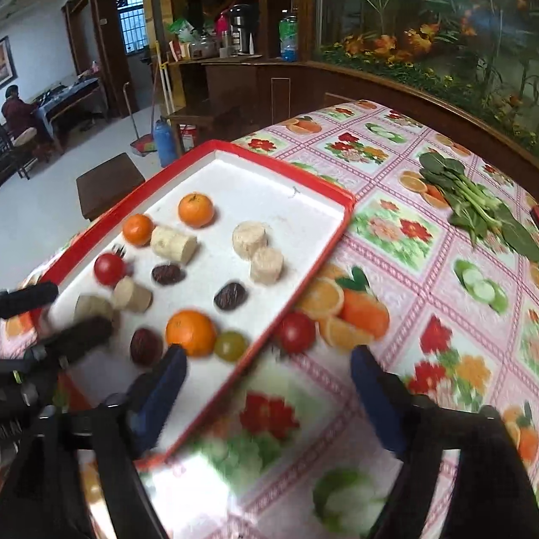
* **breadth of the red tomato (inches):** 1.1
* **the floral tablecloth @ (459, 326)–the red tomato @ (297, 332) distance (inches):** 6.3
